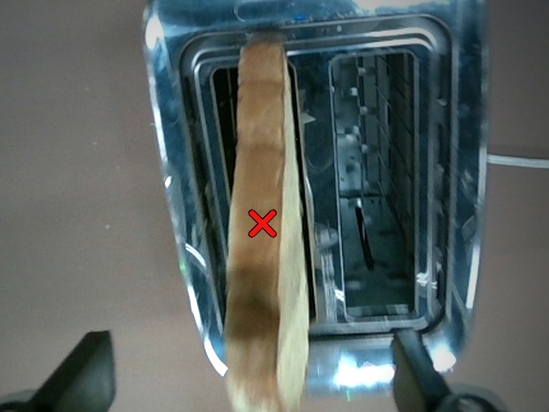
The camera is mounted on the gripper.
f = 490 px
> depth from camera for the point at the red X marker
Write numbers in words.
Eighteen centimetres
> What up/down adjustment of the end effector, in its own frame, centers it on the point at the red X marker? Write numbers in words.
Four centimetres up
